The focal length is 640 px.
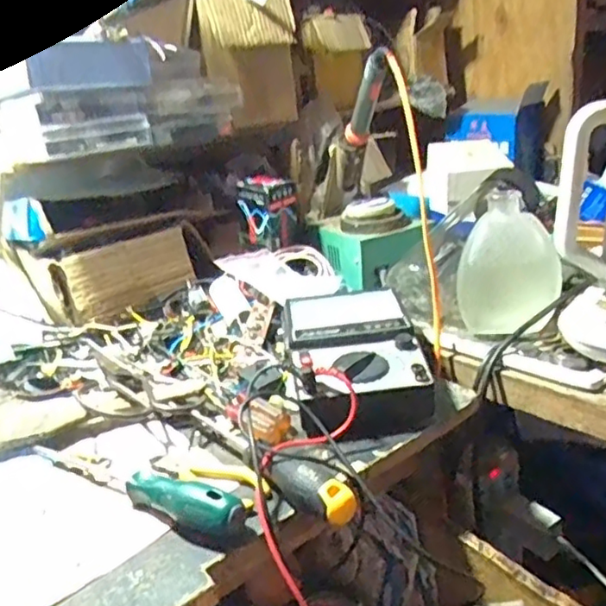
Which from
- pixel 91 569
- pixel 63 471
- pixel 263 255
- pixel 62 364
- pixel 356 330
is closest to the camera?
pixel 91 569

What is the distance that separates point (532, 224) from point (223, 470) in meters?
0.35

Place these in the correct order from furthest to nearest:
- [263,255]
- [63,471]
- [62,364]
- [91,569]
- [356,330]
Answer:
1. [263,255]
2. [62,364]
3. [356,330]
4. [63,471]
5. [91,569]

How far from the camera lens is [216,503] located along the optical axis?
0.41 meters

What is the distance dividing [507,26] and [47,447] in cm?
91.5

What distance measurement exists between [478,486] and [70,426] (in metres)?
0.36

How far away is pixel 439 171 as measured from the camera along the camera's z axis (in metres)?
0.88

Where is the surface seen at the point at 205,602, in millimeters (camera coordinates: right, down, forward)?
(-57, 176, 376)

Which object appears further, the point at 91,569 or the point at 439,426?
the point at 439,426

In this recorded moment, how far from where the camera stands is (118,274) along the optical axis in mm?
685

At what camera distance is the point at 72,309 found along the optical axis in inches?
26.51

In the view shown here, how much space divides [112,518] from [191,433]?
0.10m

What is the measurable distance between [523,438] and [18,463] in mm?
578

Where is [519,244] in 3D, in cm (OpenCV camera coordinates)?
(19.9, -5.4, 59.1)

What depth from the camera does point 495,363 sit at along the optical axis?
56.4cm

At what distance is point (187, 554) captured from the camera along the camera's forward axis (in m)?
0.40

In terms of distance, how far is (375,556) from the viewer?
0.55 metres

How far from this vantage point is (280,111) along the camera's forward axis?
833 mm

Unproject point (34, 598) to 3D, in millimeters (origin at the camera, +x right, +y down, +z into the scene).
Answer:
(-160, 176, 383)

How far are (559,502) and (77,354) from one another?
23.22 inches

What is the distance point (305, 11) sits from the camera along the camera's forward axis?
35.83 inches

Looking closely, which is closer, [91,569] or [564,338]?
[91,569]
